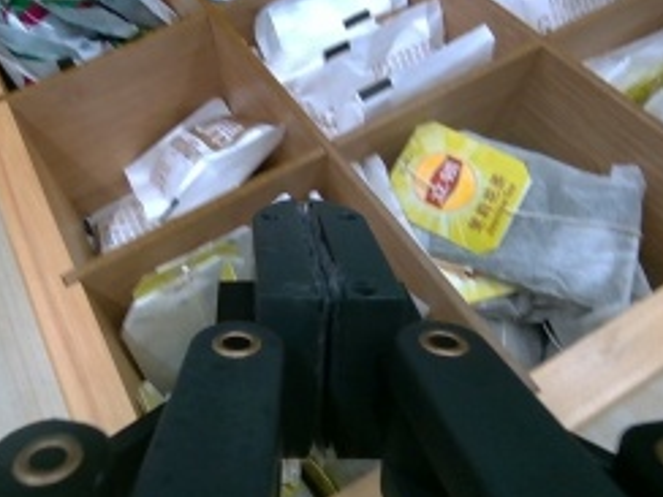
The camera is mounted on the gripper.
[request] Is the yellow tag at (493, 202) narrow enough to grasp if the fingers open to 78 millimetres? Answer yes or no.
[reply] yes
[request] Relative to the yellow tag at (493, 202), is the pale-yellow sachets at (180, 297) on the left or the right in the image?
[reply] left
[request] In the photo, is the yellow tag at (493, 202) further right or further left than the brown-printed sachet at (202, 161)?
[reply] right
